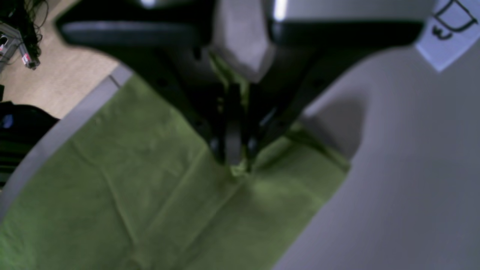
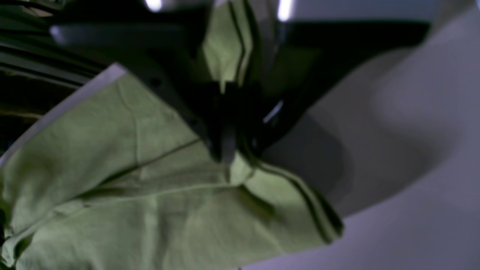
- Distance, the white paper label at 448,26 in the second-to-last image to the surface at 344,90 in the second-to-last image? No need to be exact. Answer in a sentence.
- The segment joining the white paper label at 448,26 in the second-to-last image and the surface at 344,90 in the second-to-last image has a length of 81 mm.
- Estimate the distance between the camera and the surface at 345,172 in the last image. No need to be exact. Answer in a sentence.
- The image puts the surface at 345,172 in the last image at a depth of 104 mm.
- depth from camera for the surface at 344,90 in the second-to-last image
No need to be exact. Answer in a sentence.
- The surface at 344,90 in the second-to-last image sits 130 mm from the camera.
